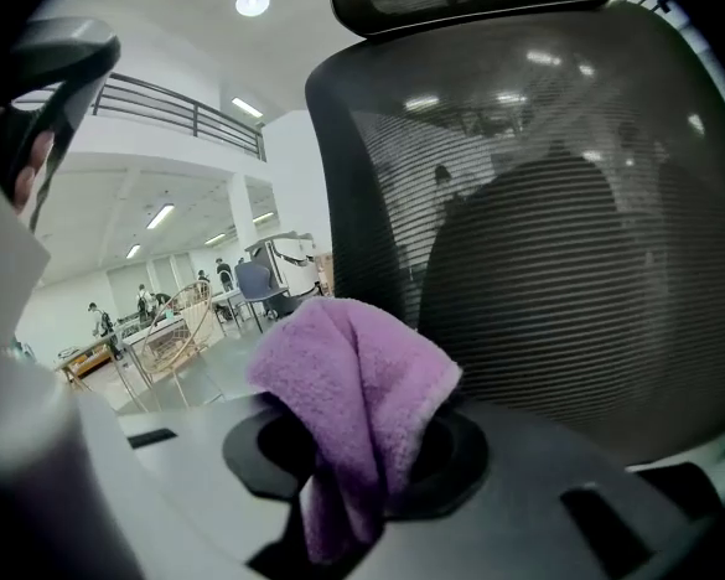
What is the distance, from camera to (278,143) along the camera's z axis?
2.814 meters

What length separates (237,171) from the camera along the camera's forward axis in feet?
7.607

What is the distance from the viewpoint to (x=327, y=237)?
308.2 centimetres

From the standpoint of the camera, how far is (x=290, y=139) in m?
2.738

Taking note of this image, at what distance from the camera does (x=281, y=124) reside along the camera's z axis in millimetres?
2674

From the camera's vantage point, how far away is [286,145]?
279.0cm
